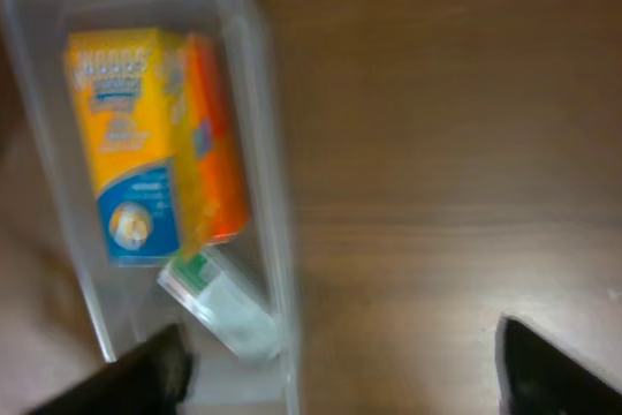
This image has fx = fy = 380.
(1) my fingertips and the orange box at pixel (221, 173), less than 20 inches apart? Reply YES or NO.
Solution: YES
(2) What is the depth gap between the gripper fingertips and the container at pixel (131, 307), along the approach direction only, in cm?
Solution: 21.5
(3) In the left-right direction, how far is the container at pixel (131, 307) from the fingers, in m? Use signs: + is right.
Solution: -0.192
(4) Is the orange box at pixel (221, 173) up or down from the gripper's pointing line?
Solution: down
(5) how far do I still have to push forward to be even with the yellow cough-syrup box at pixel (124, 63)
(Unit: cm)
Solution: 15.9
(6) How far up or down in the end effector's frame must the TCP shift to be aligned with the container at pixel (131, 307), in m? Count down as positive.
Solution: 0.169
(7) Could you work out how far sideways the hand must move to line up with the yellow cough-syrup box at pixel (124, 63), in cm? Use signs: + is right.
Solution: -11.9
